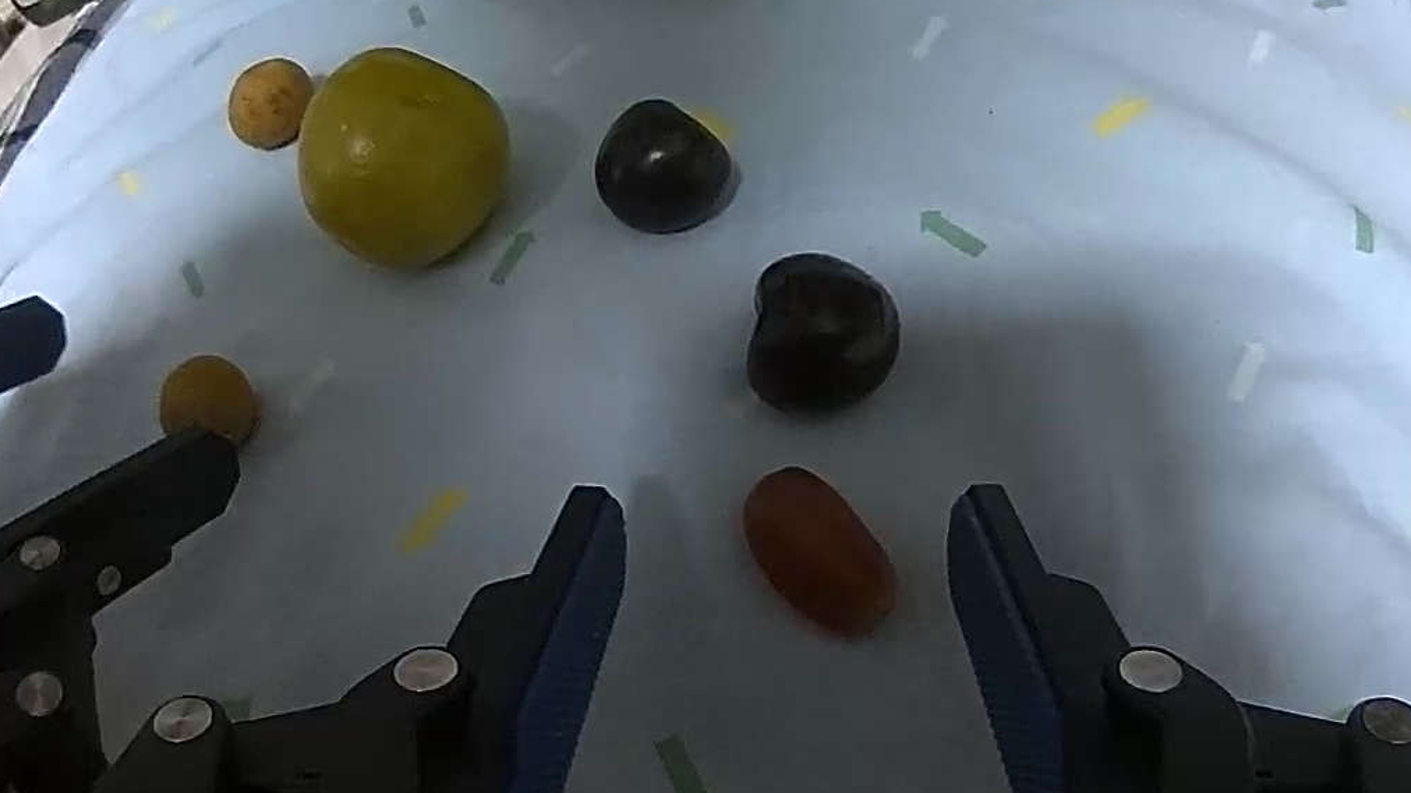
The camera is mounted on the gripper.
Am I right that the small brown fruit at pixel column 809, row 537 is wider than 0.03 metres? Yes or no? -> No.
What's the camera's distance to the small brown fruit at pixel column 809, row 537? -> The small brown fruit at pixel column 809, row 537 sits about 12.8 centimetres away.
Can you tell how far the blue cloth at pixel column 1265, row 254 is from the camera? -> I'd say 16.3 centimetres.
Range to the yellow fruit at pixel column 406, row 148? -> Looks like 15.9 centimetres.
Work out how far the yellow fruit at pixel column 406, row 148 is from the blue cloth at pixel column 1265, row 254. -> Around 17.8 centimetres.
